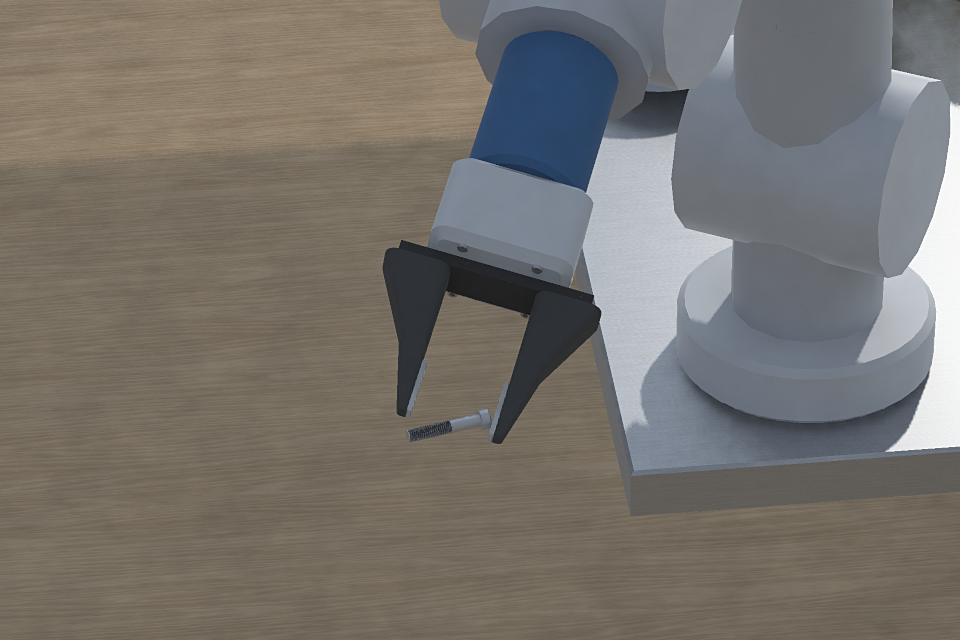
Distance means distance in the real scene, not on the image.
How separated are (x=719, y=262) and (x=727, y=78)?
0.145 metres

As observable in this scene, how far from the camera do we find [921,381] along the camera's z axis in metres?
2.055

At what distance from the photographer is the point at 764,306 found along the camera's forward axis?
2.032 metres

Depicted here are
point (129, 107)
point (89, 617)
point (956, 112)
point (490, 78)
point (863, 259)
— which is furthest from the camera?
point (129, 107)

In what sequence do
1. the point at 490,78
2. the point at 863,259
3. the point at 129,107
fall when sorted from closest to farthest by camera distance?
1. the point at 490,78
2. the point at 863,259
3. the point at 129,107

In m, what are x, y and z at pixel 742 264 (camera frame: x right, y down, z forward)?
(0.140, -0.030, 2.034)

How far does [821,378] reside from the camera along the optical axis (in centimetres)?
201.2

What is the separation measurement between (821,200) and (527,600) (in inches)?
44.77

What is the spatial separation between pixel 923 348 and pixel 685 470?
150 millimetres

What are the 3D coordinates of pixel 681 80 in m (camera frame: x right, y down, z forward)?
(0.094, -0.111, 1.775)

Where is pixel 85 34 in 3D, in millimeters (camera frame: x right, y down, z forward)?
(-395, -286, 3820)

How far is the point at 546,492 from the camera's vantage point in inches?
124.97

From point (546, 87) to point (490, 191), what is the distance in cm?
6.3

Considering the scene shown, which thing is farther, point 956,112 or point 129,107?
point 129,107

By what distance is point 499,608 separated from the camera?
3.047m

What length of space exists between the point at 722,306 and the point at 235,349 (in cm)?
133.8

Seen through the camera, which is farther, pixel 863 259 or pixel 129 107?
pixel 129 107

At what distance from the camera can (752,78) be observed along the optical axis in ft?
6.411

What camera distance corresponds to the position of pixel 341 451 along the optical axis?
3.227m

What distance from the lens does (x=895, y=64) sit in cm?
234.3

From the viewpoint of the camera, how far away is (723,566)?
3088 mm

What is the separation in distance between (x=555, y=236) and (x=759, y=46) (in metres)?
0.301

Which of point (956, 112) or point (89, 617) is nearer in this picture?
point (956, 112)
